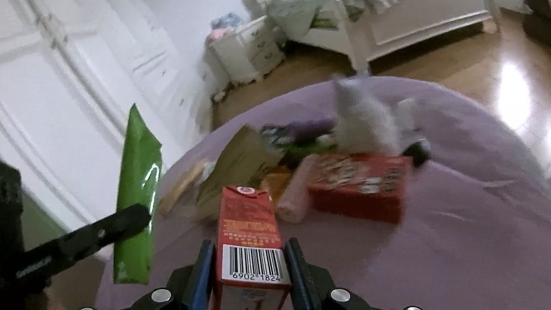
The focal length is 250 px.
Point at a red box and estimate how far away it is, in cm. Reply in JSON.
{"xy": [252, 281], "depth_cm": 9.5}
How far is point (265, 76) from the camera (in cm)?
254.9
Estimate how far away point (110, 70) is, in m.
0.815
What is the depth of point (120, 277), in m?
0.146
